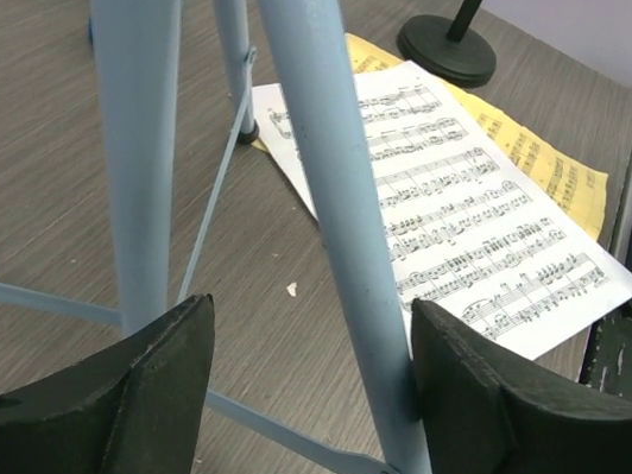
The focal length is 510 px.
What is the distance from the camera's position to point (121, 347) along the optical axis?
0.103 meters

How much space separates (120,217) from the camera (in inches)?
6.01

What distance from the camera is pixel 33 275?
0.288 metres

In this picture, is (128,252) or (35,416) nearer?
(35,416)

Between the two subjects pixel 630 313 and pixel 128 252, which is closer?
pixel 128 252

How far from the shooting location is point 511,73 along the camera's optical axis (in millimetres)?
570

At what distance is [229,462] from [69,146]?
23.5 centimetres

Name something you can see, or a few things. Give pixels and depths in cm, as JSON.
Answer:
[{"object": "tripod leg", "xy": [346, 197], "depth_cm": 9.9}]

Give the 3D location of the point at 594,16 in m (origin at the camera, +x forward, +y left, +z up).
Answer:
(0.631, -0.343, 0.272)

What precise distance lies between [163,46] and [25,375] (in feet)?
0.686

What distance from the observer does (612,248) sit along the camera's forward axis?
1.425ft

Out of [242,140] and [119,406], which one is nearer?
[119,406]

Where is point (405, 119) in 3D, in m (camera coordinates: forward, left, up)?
(0.464, -0.081, 0.106)

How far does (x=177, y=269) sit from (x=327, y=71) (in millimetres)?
244

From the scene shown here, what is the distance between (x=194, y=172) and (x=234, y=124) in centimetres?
4.6

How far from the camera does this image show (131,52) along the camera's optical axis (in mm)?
115

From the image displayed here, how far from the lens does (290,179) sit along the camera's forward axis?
0.380 metres

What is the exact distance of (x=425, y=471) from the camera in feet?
0.421
